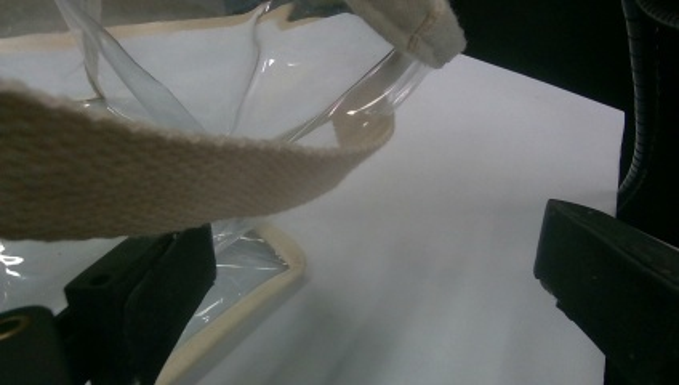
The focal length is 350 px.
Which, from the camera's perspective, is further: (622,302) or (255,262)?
(255,262)

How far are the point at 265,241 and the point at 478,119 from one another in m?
0.297

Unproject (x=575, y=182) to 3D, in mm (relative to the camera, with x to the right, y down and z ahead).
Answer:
(221, -10, 323)

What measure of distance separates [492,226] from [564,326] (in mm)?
77

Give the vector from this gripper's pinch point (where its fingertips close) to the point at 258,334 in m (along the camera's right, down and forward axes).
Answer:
(-0.047, 0.057, 0.044)

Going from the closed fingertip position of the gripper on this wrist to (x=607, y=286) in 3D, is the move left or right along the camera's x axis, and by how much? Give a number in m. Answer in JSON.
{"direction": "right", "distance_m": 0.046}

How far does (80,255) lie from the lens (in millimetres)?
170

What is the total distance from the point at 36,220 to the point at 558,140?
45.1 cm

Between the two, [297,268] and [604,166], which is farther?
[604,166]

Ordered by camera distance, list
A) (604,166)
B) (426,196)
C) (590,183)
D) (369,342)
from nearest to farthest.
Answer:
1. (369,342)
2. (426,196)
3. (590,183)
4. (604,166)

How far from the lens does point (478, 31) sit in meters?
0.618

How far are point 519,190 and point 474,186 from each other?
0.044 meters

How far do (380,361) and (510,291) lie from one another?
0.098 meters

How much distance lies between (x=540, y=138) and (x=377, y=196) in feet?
0.794

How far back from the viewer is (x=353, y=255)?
0.205 meters

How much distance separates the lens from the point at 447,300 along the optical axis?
0.193 meters

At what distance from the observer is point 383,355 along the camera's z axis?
0.531 feet

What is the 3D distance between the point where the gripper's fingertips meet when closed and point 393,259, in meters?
0.103

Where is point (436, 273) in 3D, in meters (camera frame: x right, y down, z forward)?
(0.057, 0.048, 0.206)

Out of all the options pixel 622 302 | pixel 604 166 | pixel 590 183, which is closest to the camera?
pixel 622 302

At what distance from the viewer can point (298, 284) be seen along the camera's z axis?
0.597 feet

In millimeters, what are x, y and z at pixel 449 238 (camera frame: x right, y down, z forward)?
(73, 30, 232)

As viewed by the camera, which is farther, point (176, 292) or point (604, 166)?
point (604, 166)

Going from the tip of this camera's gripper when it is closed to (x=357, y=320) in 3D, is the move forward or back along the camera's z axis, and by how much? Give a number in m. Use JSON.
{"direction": "forward", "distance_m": 0.060}

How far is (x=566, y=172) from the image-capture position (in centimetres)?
33.4

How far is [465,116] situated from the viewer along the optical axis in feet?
1.270

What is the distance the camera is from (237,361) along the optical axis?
0.147 metres
